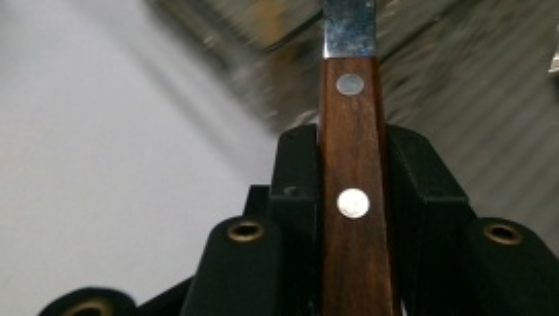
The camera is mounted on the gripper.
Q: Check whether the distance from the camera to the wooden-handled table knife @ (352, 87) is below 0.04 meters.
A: nope
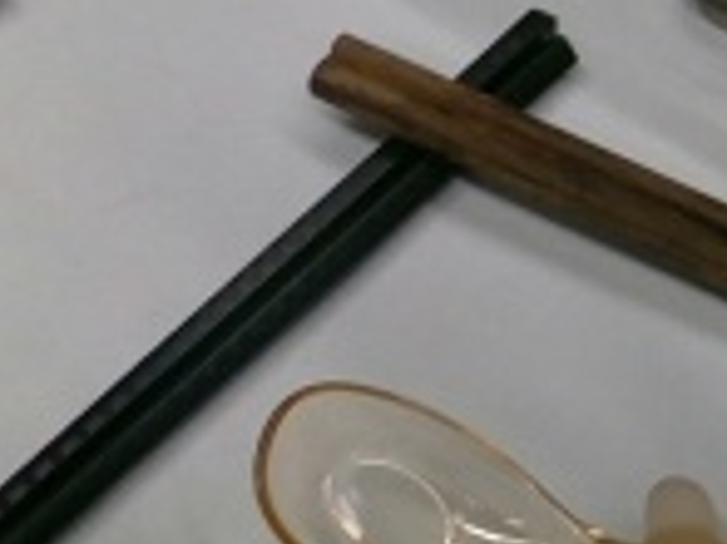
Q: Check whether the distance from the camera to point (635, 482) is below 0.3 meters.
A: yep
